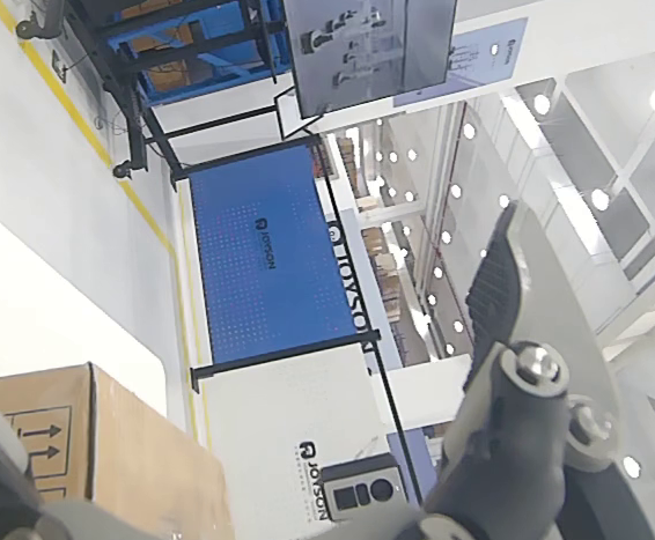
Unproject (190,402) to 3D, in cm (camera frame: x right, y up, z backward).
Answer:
(-78.6, -76.5, -323.3)

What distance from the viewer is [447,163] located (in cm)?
620.9

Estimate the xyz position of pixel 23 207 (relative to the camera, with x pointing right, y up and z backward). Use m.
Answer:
(-1.008, 0.196, -1.712)

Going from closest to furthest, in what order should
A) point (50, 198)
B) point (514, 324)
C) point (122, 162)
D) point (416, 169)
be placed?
point (514, 324) → point (50, 198) → point (122, 162) → point (416, 169)

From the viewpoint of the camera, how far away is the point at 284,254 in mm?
3605

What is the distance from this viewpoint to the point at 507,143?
19.786 feet

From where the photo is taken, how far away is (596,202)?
5.92m

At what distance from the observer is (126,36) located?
243.3 cm

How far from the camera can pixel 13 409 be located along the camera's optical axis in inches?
10.80

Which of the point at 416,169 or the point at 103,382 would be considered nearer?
the point at 103,382

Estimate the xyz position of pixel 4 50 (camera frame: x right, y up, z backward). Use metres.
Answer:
(-1.147, 0.774, -1.739)

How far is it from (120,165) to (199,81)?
86.8 centimetres

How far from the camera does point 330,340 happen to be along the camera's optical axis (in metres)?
3.37

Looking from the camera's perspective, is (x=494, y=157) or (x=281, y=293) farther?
(x=494, y=157)

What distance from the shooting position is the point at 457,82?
148.88 inches

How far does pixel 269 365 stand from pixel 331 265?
73.2 centimetres

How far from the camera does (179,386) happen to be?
3096 mm

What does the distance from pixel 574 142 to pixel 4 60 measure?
5.42 m

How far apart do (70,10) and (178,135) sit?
1597mm

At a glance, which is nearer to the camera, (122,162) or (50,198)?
(50,198)

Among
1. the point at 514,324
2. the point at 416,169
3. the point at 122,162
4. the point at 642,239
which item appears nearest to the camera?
the point at 514,324

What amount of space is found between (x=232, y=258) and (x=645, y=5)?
3094 mm

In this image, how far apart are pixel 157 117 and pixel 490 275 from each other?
3626 millimetres
